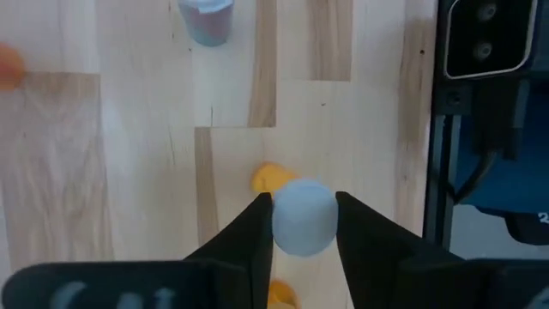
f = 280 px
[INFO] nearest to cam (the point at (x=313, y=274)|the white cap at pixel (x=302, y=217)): The white cap at pixel (x=302, y=217).
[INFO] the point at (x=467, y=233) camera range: 18.4 centimeters.
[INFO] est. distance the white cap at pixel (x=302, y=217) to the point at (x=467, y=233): 15.4 centimeters.
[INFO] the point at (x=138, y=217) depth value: 14.4 centimeters.
